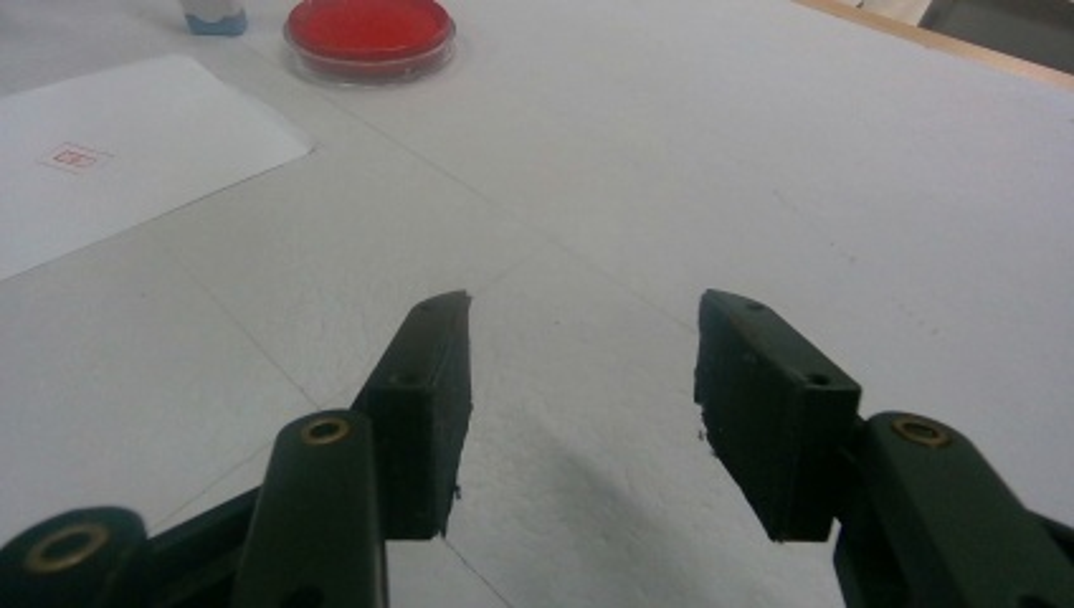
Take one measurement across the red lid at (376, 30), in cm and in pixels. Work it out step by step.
True span ~ 7.2 cm
Edge pixels: (290, 30), (449, 30)
Apparent span = 449 - 290 = 159 px
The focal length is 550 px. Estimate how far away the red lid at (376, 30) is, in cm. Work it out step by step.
Distance = focal length * true span / apparent span = 550 * 7.2 / 159 = 24.9 cm
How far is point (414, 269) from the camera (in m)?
0.17
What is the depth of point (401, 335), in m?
0.09
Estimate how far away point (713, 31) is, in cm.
32.1
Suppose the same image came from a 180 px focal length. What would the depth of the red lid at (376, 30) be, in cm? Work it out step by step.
Distance = focal length * true span / apparent span = 180 * 7.2 / 159 = 8.2 cm
